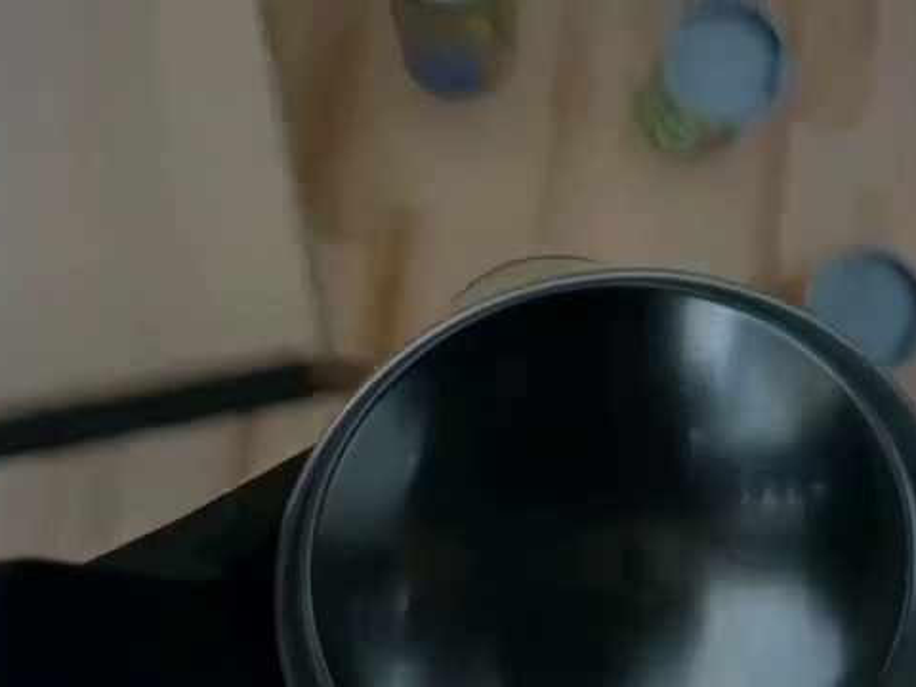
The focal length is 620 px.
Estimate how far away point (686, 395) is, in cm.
6.8
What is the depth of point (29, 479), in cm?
32.7
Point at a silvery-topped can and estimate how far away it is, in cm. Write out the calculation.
Pixel: (720, 79)
Edges: (666, 52), (766, 111)
Size in pixels = sqrt((766 - 666)^2 + (111 - 52)^2) = 116 px
True size ≈ 5.8 cm
Depth = focal length * true size / size in pixels = 620 * 5.8 / 116 = 31.0 cm
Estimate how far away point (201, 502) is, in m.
0.333
